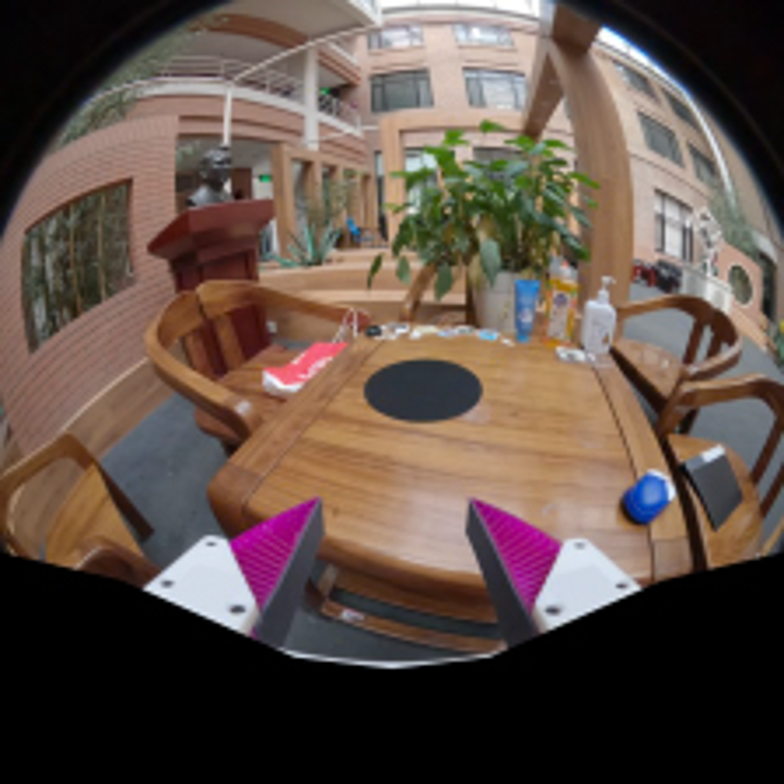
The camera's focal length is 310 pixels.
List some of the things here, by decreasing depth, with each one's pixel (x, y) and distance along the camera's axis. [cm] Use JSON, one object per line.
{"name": "wooden chair", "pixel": [425, 274], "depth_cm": 130.3}
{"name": "wooden podium", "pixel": [201, 243], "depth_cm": 115.2}
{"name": "dark bust statue", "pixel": [215, 166], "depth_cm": 106.5}
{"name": "wooden chair", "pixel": [190, 344], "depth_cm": 89.1}
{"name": "red and white bag", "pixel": [285, 379], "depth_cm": 84.8}
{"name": "blue tube", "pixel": [526, 292], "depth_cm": 66.8}
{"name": "orange bottle", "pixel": [561, 292], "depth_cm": 61.9}
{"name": "white pump bottle", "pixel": [600, 316], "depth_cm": 61.1}
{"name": "round black mat", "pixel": [428, 390], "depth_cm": 55.0}

